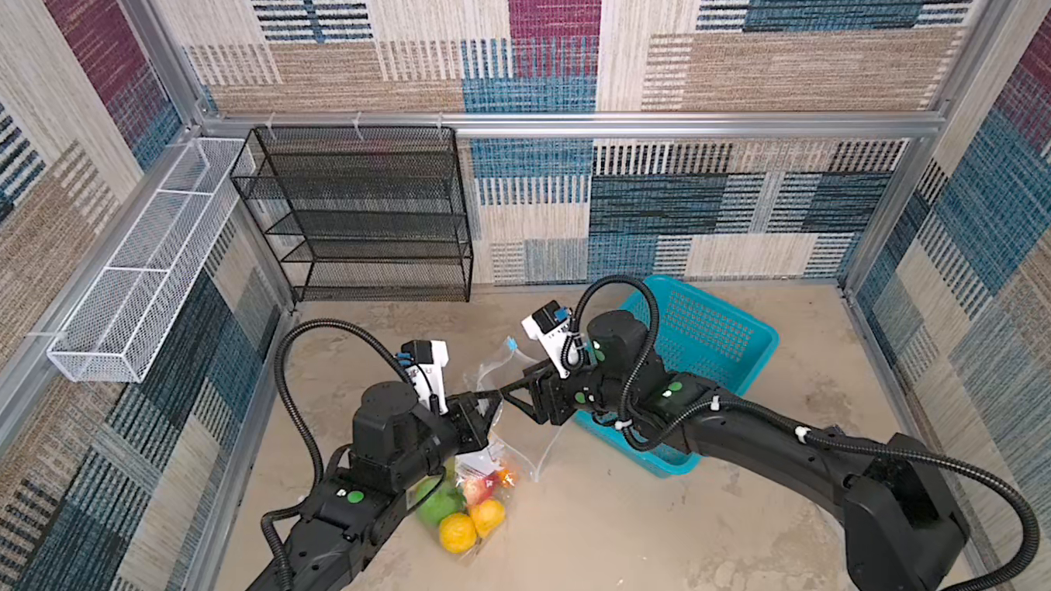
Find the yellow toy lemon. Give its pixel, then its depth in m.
(489, 516), 0.877 m
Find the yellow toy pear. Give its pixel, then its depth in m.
(458, 530), 0.852 m
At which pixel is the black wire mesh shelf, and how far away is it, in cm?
(350, 213), 112.2 cm
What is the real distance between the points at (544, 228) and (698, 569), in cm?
67.2
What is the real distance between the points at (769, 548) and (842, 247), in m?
0.658
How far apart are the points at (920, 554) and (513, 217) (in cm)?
86.2
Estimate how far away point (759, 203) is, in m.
1.121
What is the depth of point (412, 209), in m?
1.121
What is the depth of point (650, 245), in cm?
119.6
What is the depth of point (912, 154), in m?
1.008
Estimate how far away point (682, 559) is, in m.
0.878
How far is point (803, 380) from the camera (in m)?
1.088
